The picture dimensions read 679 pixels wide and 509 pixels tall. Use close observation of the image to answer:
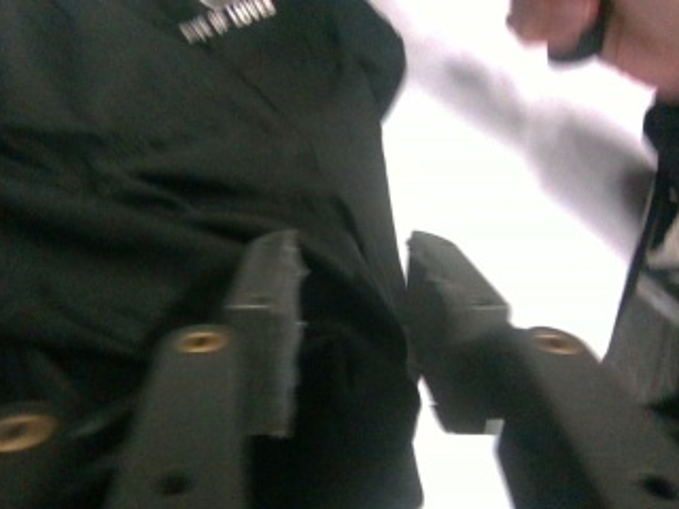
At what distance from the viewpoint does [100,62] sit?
0.19m

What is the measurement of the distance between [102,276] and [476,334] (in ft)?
0.44

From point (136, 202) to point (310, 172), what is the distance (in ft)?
0.25

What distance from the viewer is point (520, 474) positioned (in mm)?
64

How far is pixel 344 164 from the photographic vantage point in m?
0.22

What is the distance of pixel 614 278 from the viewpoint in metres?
0.25

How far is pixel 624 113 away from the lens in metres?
0.33

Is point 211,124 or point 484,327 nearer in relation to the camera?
point 484,327

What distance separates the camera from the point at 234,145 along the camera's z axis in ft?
0.65

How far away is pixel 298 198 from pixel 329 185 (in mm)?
17

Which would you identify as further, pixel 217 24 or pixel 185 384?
pixel 217 24

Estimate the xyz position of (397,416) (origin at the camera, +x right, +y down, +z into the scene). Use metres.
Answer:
(0.021, 0.061, 0.174)

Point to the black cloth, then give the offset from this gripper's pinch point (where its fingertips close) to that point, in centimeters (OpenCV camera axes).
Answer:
(71, 160), offset (-10.4, -4.4, 5.4)

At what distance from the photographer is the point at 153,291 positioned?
0.529ft

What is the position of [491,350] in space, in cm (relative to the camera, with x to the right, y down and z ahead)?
(2.4, 1.6, 7.6)

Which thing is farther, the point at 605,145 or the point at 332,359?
the point at 605,145

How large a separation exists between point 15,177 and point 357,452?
160 mm

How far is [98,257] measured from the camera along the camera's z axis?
15.9 cm
